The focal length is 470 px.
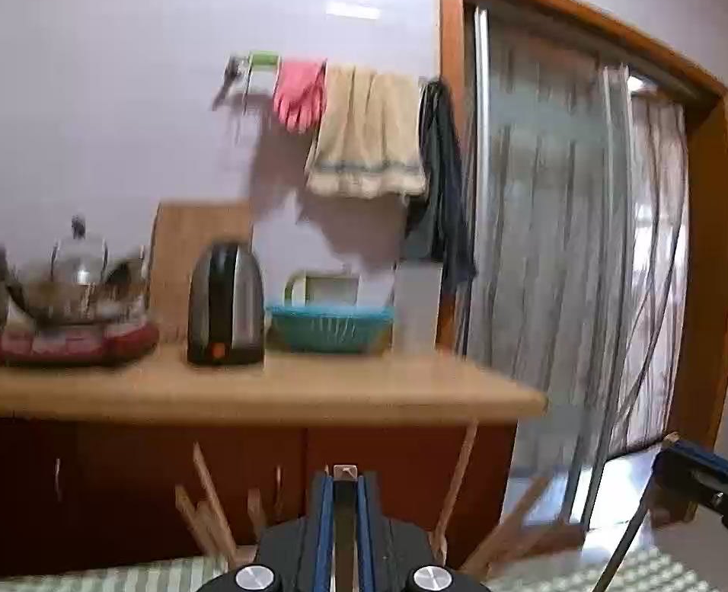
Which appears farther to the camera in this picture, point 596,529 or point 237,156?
point 596,529

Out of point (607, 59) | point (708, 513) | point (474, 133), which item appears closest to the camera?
point (474, 133)

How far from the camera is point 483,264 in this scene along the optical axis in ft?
4.927

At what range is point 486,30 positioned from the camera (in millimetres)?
1415

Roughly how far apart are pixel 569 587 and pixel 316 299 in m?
0.774

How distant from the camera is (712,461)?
0.160 m

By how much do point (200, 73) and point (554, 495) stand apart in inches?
76.50

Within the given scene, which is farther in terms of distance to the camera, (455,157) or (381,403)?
(455,157)

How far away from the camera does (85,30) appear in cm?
104.6

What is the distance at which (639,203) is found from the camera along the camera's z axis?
1807 millimetres

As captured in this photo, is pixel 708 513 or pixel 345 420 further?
pixel 708 513

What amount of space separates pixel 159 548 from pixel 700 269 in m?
2.304

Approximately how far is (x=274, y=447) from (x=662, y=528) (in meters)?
1.976

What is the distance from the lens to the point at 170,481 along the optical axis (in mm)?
630

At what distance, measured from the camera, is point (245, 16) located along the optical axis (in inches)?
45.46

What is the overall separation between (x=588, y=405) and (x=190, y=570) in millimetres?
1590

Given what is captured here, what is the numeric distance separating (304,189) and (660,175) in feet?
5.493

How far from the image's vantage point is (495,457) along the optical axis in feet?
2.476

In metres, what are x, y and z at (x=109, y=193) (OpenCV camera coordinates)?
(-0.664, -0.294, 1.099)

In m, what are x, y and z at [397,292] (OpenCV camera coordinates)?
(0.077, -0.010, 1.100)

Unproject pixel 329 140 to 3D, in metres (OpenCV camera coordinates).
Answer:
(-0.084, -0.398, 1.151)

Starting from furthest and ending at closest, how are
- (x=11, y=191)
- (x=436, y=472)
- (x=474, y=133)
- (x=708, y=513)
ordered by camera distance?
(x=708, y=513) → (x=474, y=133) → (x=11, y=191) → (x=436, y=472)

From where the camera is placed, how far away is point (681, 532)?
5.202 ft
